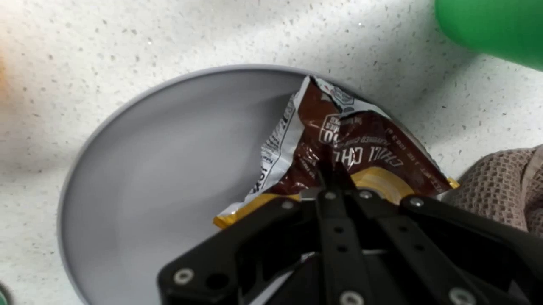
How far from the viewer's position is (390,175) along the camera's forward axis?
161 mm

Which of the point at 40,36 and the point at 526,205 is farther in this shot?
the point at 526,205

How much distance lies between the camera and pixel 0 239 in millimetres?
220

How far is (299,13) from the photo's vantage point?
17.7 cm

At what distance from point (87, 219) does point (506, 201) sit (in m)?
0.28

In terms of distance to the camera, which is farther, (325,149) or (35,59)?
(35,59)

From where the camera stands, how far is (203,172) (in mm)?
208

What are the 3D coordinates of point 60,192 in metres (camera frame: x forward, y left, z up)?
(0.210, 0.145, -0.030)

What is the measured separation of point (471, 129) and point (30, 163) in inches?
11.55

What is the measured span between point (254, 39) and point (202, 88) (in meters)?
0.04

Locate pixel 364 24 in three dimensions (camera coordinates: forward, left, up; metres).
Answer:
(0.181, -0.052, 0.073)

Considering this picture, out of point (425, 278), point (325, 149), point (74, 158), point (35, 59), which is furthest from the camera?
point (74, 158)

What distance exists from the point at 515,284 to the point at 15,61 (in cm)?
25.3

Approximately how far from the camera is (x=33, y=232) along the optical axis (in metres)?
0.22

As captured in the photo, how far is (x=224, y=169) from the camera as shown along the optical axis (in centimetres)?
20.8

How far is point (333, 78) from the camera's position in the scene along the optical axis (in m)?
0.19

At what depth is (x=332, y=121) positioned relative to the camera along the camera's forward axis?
0.15 m

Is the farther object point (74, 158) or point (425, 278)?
point (74, 158)

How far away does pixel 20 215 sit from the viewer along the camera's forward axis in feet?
0.70

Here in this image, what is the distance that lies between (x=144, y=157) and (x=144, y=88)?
0.146 ft

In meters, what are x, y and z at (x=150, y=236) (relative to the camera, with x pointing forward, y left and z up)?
(0.224, 0.090, -0.064)

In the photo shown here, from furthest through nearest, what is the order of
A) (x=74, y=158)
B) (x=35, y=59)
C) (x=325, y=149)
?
(x=74, y=158), (x=35, y=59), (x=325, y=149)

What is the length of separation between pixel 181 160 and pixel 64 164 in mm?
76
